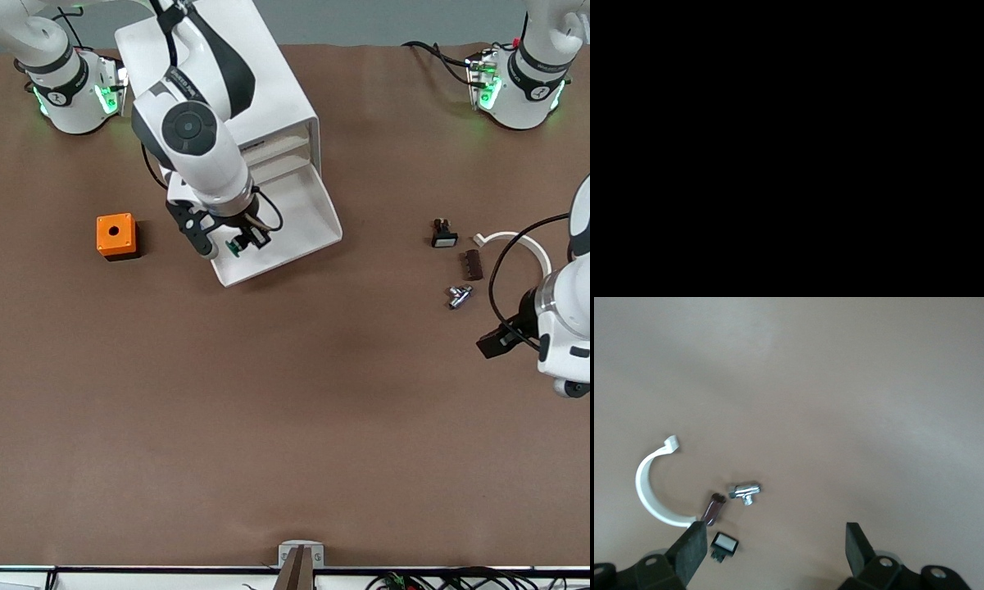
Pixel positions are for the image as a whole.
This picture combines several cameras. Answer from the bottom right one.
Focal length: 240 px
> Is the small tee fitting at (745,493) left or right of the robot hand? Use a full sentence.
In this image, the small tee fitting at (745,493) sits on the gripper's left.
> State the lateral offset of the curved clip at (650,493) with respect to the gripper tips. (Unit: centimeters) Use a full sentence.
The lateral offset of the curved clip at (650,493) from the gripper fingertips is 27.4 centimetres to the left.
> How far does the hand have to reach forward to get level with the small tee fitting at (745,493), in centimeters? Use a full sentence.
The approach depth from the fingertips to the small tee fitting at (745,493) is about 27.7 centimetres.
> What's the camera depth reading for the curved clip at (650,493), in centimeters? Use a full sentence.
From the lens, the curved clip at (650,493) is about 47.2 centimetres away.
